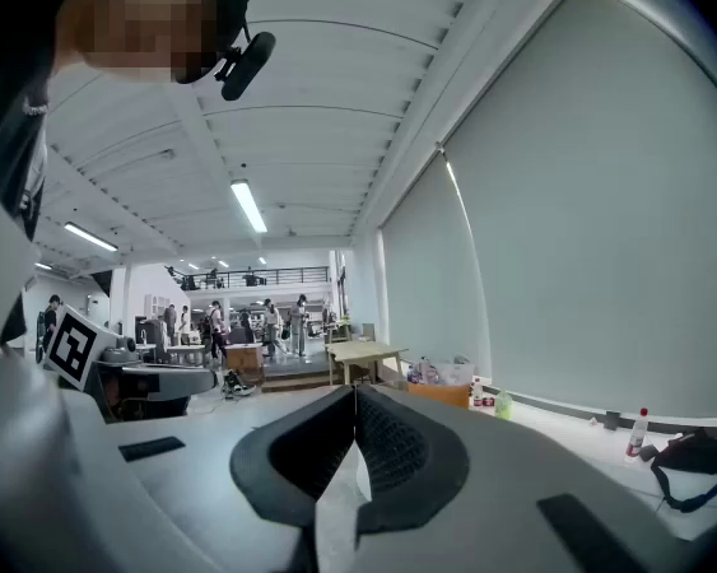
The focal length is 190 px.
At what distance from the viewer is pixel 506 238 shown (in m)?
1.05

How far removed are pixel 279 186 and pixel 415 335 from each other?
2558 mm

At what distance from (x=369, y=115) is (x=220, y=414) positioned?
12.645 ft

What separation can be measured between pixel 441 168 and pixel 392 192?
793 millimetres

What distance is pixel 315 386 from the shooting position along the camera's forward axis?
3.18 metres

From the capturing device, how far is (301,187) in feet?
7.74

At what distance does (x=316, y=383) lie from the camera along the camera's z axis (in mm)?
3185

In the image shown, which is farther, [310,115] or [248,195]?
[248,195]

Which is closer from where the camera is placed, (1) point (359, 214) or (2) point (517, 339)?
(2) point (517, 339)

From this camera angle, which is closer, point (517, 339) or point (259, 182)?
point (517, 339)

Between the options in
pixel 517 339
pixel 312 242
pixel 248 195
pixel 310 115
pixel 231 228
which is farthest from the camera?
pixel 312 242

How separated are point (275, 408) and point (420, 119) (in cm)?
374.6

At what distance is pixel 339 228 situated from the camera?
11.802ft

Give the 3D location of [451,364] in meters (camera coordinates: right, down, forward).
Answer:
(0.828, 0.690, 1.548)

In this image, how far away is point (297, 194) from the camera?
2.47 meters

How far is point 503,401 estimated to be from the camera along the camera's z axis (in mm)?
879

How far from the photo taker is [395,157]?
5.883 ft

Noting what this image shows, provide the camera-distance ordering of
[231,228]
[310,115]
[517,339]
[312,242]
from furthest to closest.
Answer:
1. [312,242]
2. [231,228]
3. [310,115]
4. [517,339]

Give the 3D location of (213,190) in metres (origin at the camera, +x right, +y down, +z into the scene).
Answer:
(-1.888, -1.276, 2.016)

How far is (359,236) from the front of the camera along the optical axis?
3.55 meters

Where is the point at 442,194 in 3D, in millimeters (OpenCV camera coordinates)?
(770, -846, 1602)

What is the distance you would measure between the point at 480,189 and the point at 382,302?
6.792 feet

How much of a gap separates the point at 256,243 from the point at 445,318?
340.1cm
